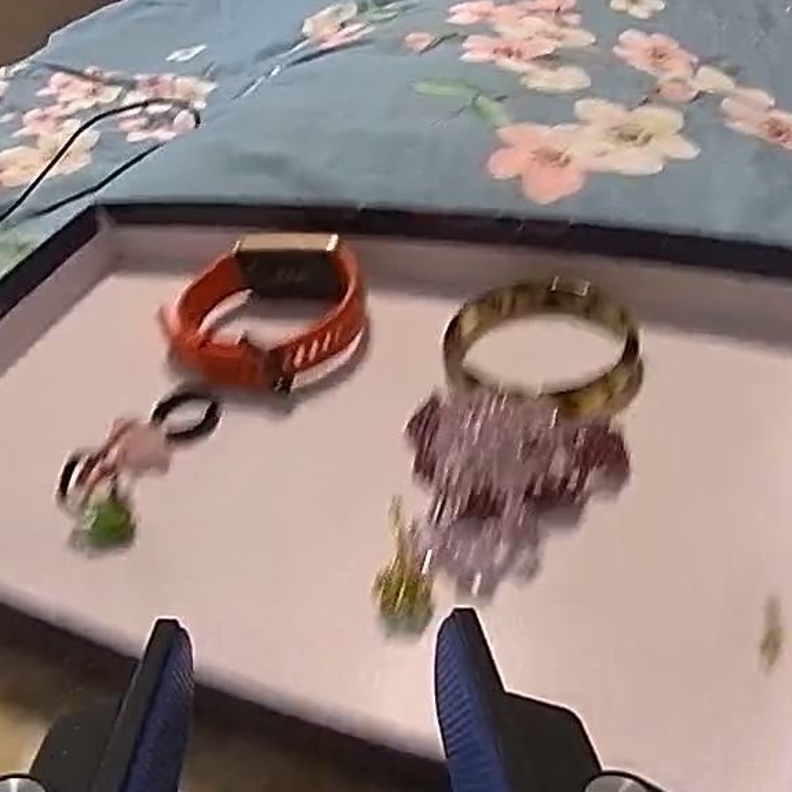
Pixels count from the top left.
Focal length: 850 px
The orange watch at column 285, row 267 and the tray at column 690, row 615: which one is nearer to the camera?
Answer: tray
Would you say the orange watch at column 285, row 267 is wider than 15cm? Answer yes or no.
Answer: no
